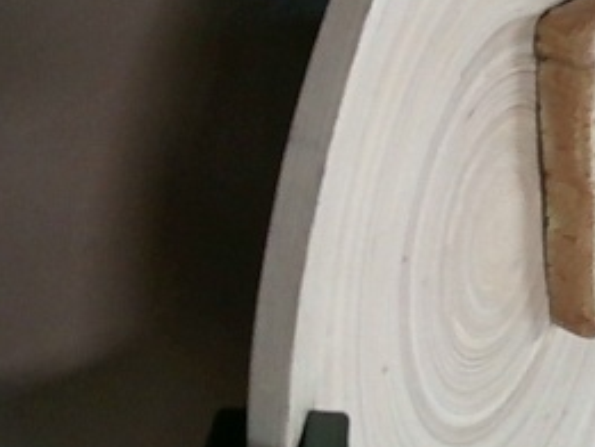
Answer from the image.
Query: Please report the distance between the lens and pixel (302, 270). (in m)
Result: approximately 0.138 meters
Query: Please report the distance between the lens and pixel (106, 261). (in m)
Result: approximately 0.175 meters
Query: Please report the distance between the lens and pixel (295, 92). (in m)
Result: approximately 0.210 meters
Query: Please report the distance between the lens and the plate seen at (438, 290). (in m)
Result: approximately 0.235 meters
Query: Please report the distance between the lens and pixel (413, 324). (in m)
Result: approximately 0.226 meters
Query: Please report the distance between the lens and pixel (101, 153). (in m)
Result: approximately 0.169 meters
